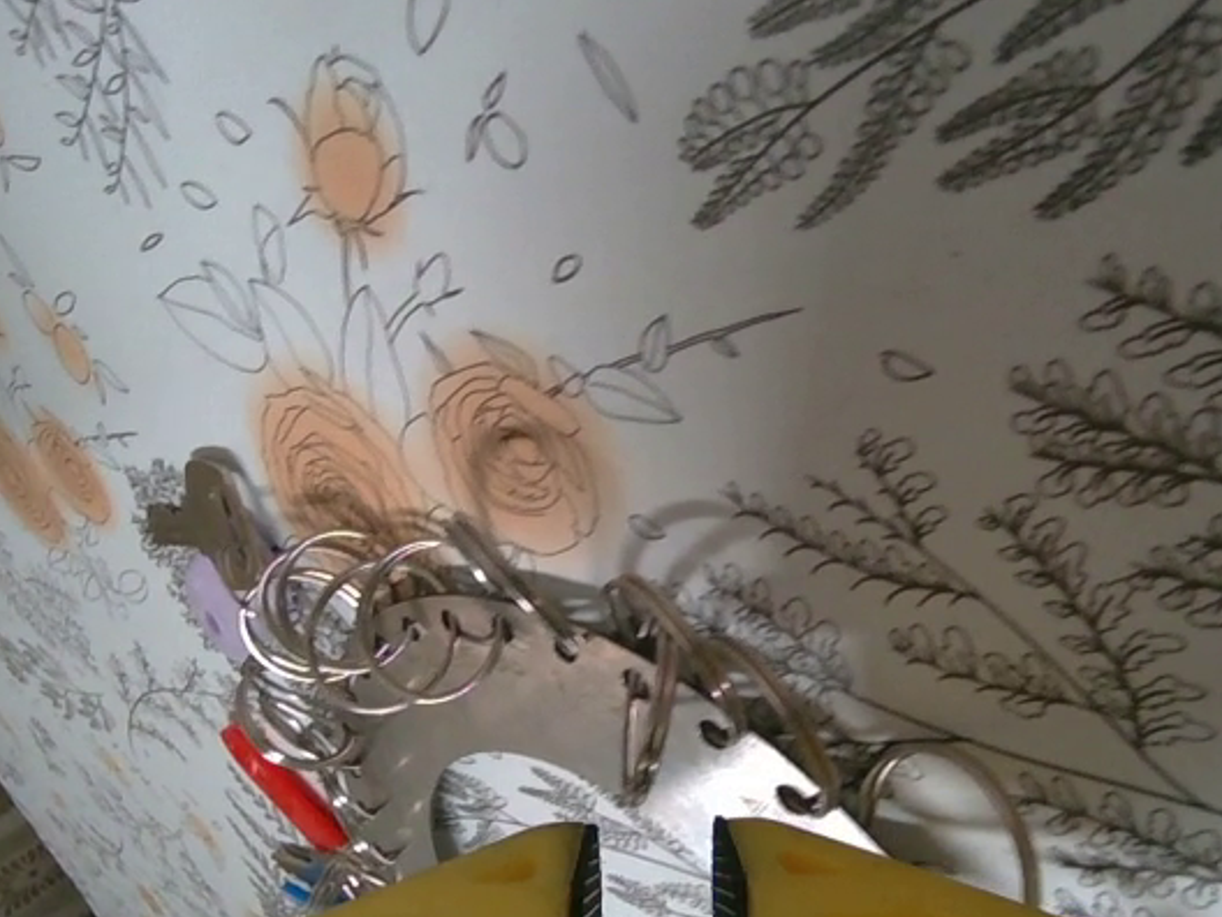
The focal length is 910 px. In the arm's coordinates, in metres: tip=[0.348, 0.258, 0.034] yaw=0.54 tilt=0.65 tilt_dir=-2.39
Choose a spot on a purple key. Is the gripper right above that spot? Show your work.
Purple key: at (214, 607)
Spot straight below the gripper: (759, 737)
Error right in the picture: about -0.122 m
Error up in the picture: about -0.032 m (measured in the arm's xy plane; from this camera angle, the point appears above the landing spot)
Picture right, in the arm's axes = (cos(yaw), sin(yaw)) = (cos(0.54), sin(0.54)) = (0.858, 0.514)
Picture up, in the arm's axes = (-sin(yaw), cos(yaw)) = (-0.514, 0.858)
Move = error right * picture right + error up * picture up = -0.122 * (0.858, 0.514) + (-0.032) * (-0.514, 0.858) = (-0.088, -0.090) m
Target = tip + move = (0.348, 0.258) + (-0.088, -0.090) = (0.260, 0.168) m
Length of the move = sqrt((-0.088)^2 + (-0.090)^2) = 0.126 m
Lined up (within 0.02 m)? 0.126 >= 0.02, so no
